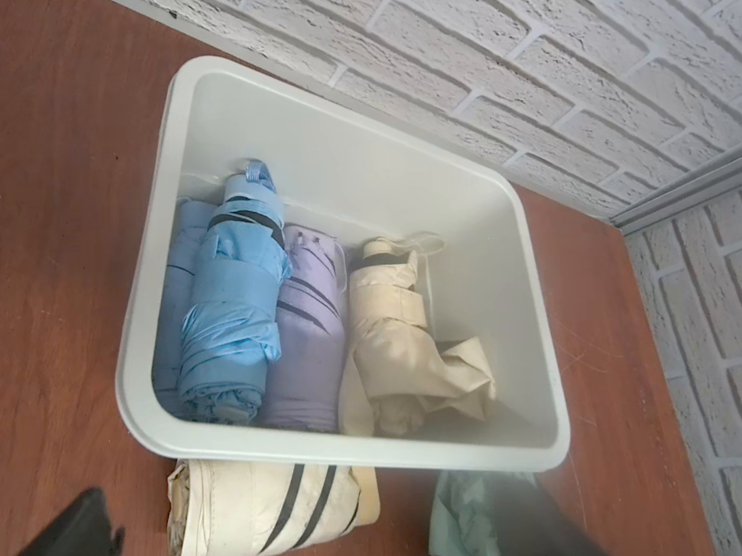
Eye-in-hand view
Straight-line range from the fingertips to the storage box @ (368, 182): 31 centimetres.
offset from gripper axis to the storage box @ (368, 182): Right by 5 centimetres, down by 4 centimetres.
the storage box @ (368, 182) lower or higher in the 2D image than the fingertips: Higher.
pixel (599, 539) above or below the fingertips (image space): Below.
